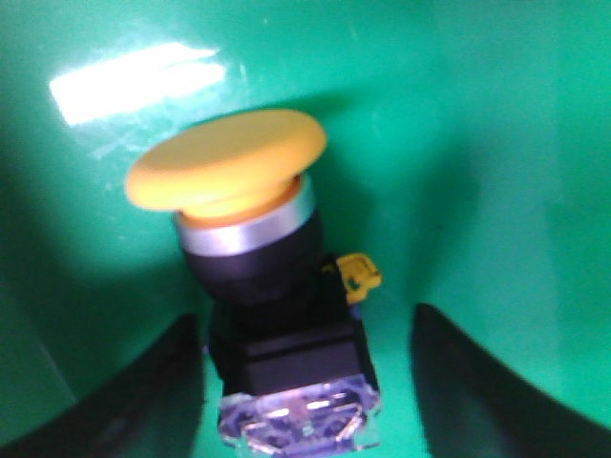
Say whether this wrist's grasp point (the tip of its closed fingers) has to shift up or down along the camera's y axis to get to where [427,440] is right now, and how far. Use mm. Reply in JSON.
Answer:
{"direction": "down", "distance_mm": 24}

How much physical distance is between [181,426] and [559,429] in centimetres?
8.6

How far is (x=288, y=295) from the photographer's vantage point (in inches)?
3.75

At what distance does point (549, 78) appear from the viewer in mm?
111

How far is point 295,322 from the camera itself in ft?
0.320

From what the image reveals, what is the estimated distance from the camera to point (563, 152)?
0.118 metres

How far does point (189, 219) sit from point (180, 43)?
4.0 centimetres

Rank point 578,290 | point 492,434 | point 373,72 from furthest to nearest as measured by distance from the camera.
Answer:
1. point 578,290
2. point 373,72
3. point 492,434

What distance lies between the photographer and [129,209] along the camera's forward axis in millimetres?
115

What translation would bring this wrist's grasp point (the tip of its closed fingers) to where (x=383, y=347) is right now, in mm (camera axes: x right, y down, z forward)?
(21, 6, 20)

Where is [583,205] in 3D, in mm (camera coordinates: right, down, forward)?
(72, -4, 123)

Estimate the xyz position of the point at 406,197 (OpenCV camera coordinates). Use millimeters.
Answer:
(25, -6, 120)

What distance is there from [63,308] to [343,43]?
9.7 cm

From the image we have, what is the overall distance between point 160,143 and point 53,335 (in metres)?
0.064

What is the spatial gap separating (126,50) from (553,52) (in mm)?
96

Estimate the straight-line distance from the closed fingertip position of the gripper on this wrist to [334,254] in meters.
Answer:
0.024

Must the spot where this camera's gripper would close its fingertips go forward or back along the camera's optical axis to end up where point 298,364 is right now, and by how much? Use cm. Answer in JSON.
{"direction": "back", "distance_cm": 2.2}

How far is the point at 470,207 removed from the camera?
12.2 centimetres

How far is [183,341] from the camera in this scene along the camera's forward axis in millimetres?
117

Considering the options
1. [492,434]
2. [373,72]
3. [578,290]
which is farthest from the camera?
[578,290]

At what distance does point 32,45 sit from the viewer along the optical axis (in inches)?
3.97

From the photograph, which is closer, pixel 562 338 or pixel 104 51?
pixel 104 51

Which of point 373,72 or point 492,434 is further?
point 373,72

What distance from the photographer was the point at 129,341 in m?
0.128

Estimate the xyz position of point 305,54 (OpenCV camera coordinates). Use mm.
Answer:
(-1, -37, 106)

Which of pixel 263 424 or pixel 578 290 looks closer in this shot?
pixel 263 424
